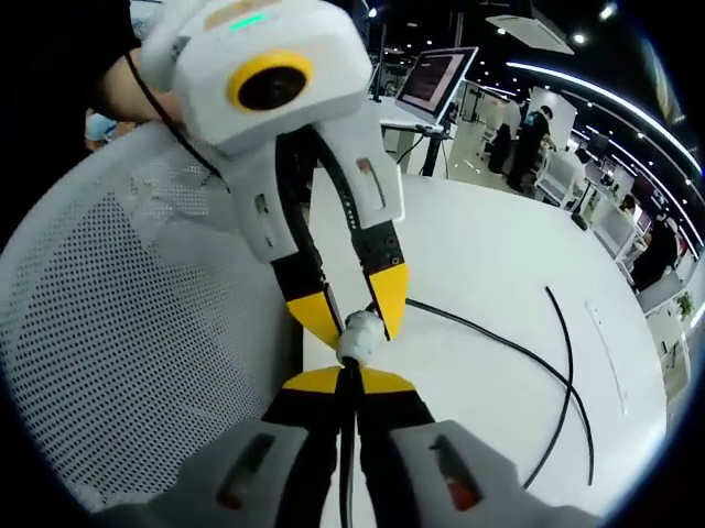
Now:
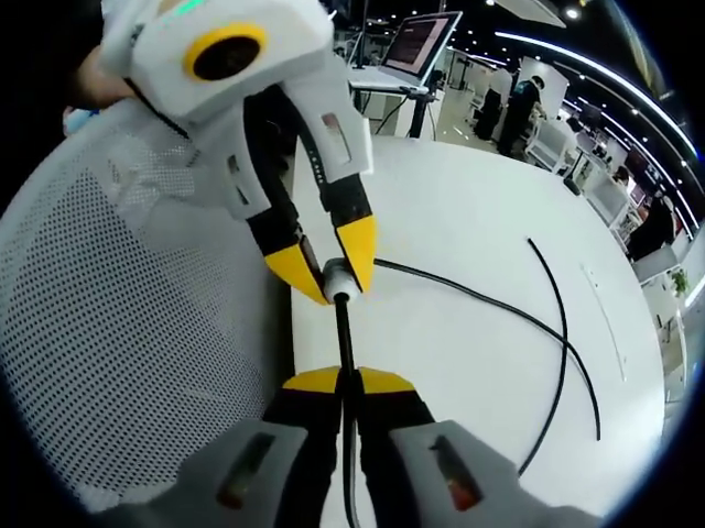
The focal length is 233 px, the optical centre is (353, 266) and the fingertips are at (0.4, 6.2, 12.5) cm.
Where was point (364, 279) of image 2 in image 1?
[392, 326]
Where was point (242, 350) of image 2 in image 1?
[249, 372]
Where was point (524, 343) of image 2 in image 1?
[532, 383]
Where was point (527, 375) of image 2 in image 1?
[532, 414]
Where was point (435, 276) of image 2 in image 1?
[450, 314]
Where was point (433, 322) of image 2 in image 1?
[446, 360]
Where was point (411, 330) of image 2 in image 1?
[425, 367]
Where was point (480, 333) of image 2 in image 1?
[490, 373]
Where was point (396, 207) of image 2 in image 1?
[413, 245]
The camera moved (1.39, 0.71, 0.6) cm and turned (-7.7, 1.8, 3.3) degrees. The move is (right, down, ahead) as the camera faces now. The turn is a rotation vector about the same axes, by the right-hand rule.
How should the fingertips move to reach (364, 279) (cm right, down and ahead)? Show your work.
Same point in image 1: (392, 326)
Lens distortion: small
Corrected for the turn = (392, 326) rotated by (7.7, -1.8, -3.3) degrees = (386, 291)
Shift in x = 386 - 364 = 22 px
Pixels from centre = 386 - 353 = 33 px
Depth = (focal length * move right - pixels from centre * move ahead) / shift = (233 * 1.39 - 33 * 0.6) / 22 = (323.87 - 19.8) / 22 = 304.07 / 22 = 13.8 cm
Right of the camera = (x - centre x) * depth / focal length = (364 - 353) * 13.8 / 233 = 0.7 cm
Down from the camera = (y - centre y) * depth / focal length = (279 - 266) * 13.8 / 233 = 0.8 cm
Offset = (right, down, depth) - fingertips = (0.7, 0.8, 13.8) - (0.4, 6.2, 12.5) = (0.3, -5.4, 1.3) cm
Would the fingertips close on that exact spot? no
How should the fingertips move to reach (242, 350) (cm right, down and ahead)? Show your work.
Same point in image 1: (249, 372)
Lens distortion: too large to triangulate
Depth by eye ~ 18.5 cm
Right of the camera ~ -10.0 cm
Down from the camera ~ 7.6 cm
Offset = (right, down, depth) - fingertips = (-10.0, 7.6, 18.5) - (0.4, 6.2, 12.5) = (-10.4, 1.4, 6.0) cm
Would the fingertips close on that exact spot? no
